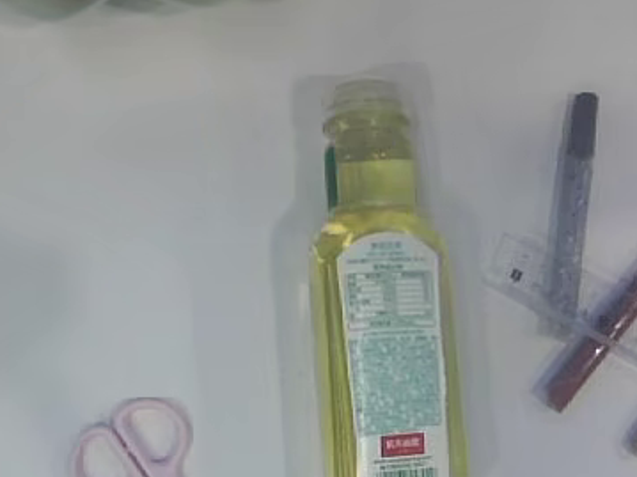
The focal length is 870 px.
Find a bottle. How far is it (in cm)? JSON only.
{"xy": [394, 444], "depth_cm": 35.9}
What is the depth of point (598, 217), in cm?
46.0
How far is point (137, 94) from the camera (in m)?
0.416
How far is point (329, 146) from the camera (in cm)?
39.5
